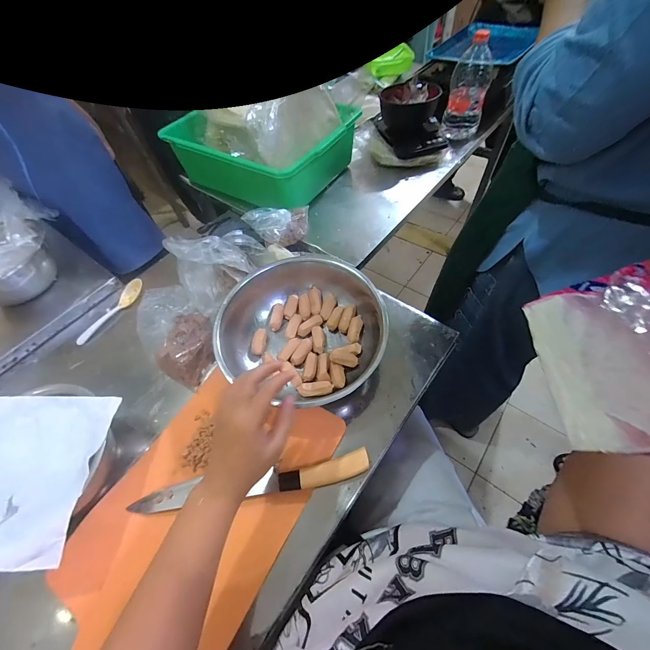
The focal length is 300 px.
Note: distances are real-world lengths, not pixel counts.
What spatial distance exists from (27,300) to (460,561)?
2.653 ft

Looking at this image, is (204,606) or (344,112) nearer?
(204,606)

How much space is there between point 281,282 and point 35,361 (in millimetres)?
482

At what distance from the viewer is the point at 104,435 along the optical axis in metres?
0.375

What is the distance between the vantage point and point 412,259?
1.607m

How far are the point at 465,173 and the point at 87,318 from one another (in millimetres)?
1940

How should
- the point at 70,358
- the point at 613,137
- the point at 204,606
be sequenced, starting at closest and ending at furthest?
the point at 204,606 → the point at 613,137 → the point at 70,358

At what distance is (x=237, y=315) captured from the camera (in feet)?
1.665

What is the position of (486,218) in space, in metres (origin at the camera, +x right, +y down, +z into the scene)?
(0.297, -0.196, 0.553)

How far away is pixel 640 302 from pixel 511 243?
0.369 meters

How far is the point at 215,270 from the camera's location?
0.529m

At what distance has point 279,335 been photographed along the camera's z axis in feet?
1.769

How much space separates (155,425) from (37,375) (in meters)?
0.294

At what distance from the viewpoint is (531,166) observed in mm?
428

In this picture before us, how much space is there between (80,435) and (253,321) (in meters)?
0.283

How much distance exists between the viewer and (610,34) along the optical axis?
0.805 feet

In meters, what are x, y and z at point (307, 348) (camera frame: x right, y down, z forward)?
(-0.028, 0.039, 0.502)

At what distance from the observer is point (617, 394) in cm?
16.2

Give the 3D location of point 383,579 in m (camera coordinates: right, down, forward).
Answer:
(0.051, 0.223, 0.263)

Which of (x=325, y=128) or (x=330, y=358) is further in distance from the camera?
(x=325, y=128)

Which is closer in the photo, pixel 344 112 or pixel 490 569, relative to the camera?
pixel 490 569

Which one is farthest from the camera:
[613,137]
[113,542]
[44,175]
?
[44,175]

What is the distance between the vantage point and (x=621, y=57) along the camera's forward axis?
0.809 feet
